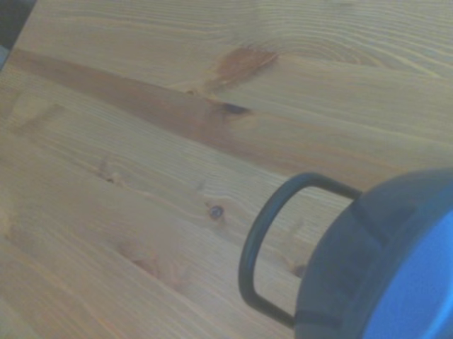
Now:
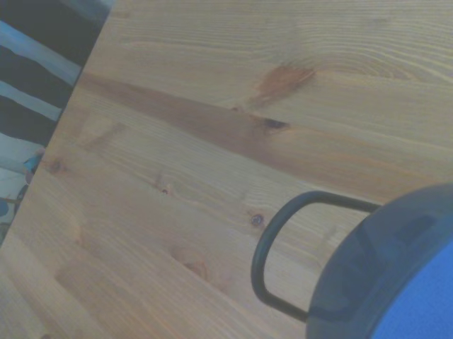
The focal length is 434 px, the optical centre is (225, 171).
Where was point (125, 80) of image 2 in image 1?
[63, 57]
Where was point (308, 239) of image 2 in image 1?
[272, 232]
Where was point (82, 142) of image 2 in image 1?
[12, 125]
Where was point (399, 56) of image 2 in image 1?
[367, 42]
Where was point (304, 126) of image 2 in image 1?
[267, 113]
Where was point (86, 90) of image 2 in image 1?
[17, 68]
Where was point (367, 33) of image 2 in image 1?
[333, 17]
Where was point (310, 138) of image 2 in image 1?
[273, 126]
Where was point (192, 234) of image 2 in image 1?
[143, 228]
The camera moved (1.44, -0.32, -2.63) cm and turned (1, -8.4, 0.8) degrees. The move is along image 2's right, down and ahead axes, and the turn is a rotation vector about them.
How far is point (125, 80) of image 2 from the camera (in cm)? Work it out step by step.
Same point in image 1: (63, 57)
Lens distortion: small
Without the rotation = (63, 57) rotated by (-1, 8.4, -0.8) degrees = (131, 71)
Shift in y = 71 − 80 = -9 px, too small to triangulate
Depth by eye ≈ 51.6 cm
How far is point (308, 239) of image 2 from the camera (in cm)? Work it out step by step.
Same point in image 1: (272, 232)
Lens distortion: small
Without the rotation = (272, 232) rotated by (-1, 8.4, -0.8) degrees = (339, 240)
Shift in x = 339 − 308 = 31 px
Pixels from centre = 339 − 225 = 114 px
Depth = (focal length × move right − pixels from centre × move ahead) / shift = (434 × 1.44 − 114 × (-2.63)) / 31 = (624.96 − (-299.82)) / 31 = 924.78 / 31 = 29.8 cm
